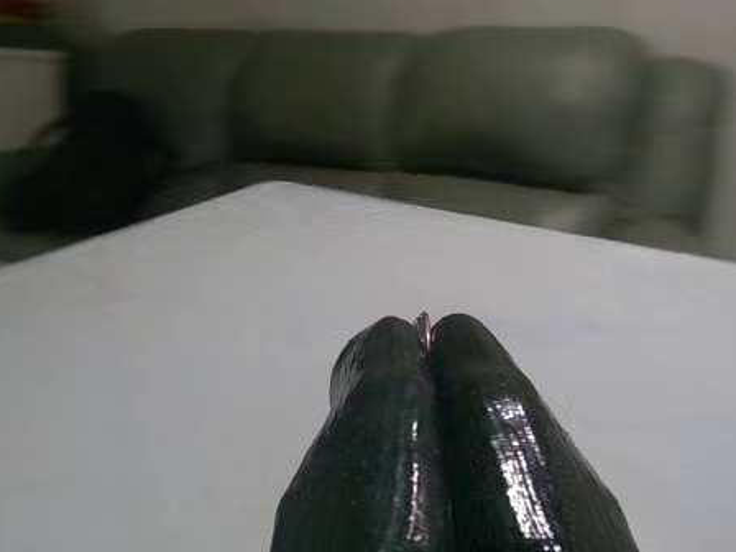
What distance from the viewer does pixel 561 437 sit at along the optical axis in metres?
0.069

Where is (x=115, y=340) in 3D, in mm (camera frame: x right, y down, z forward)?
(-166, 43, 431)

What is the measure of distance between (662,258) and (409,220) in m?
0.313

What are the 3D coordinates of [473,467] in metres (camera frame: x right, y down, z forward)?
(0.010, 0.019, 0.065)

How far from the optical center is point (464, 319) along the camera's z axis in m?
0.095

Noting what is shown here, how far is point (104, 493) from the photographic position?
288 mm

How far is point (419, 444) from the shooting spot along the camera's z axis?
0.215 ft

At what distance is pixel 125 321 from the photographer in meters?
0.459

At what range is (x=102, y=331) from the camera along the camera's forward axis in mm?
444

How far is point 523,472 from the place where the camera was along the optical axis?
6.3 cm

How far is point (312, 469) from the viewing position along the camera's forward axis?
0.066m

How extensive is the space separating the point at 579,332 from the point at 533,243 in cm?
36.3

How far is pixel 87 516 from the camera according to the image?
0.274 meters

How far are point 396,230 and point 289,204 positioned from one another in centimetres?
14.9

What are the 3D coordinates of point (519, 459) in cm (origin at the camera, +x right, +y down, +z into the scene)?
(1.5, 1.8, 6.4)
